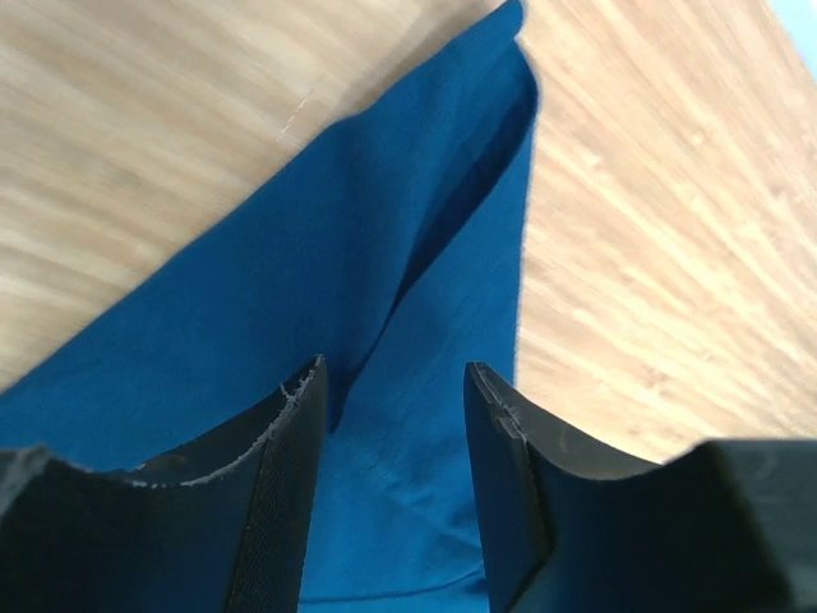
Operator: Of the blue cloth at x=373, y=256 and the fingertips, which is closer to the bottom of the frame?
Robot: the fingertips
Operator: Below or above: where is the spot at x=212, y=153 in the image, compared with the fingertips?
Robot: above
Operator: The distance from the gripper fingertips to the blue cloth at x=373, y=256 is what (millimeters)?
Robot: 35 millimeters
